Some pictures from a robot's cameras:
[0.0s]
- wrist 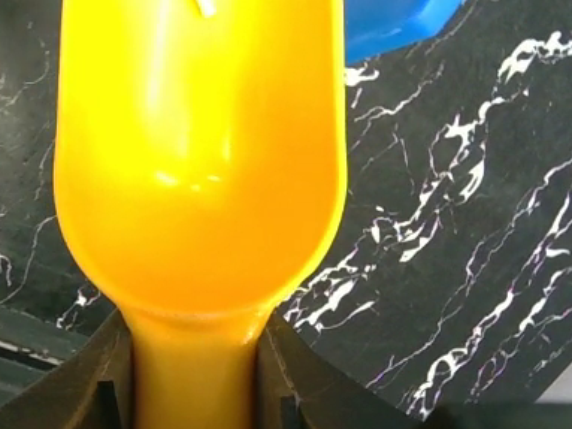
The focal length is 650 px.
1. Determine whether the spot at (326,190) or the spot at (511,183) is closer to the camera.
the spot at (326,190)
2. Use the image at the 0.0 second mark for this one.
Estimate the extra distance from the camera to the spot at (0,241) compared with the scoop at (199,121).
6.4 inches
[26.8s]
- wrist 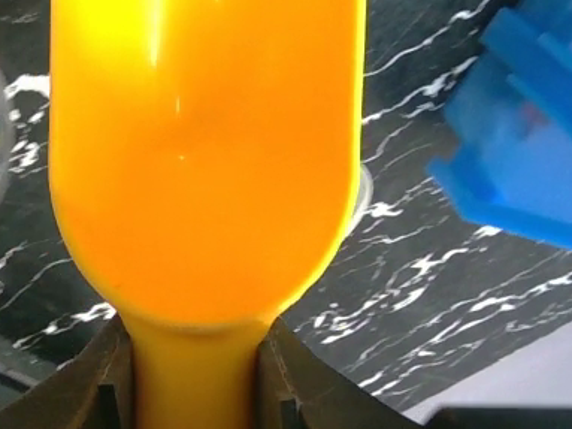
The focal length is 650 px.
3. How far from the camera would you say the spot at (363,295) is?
16.9 inches
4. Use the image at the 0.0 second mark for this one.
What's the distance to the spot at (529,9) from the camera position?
14.9 inches
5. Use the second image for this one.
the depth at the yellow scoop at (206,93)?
5.2 inches
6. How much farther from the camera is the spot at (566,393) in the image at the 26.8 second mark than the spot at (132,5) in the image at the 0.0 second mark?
19.2 inches
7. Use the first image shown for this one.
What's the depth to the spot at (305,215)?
5.2 inches
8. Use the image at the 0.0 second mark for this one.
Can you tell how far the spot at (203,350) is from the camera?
4.5 inches
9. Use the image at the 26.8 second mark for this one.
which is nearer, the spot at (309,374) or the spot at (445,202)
the spot at (309,374)
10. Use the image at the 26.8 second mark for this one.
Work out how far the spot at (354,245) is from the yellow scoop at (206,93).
10.3 inches
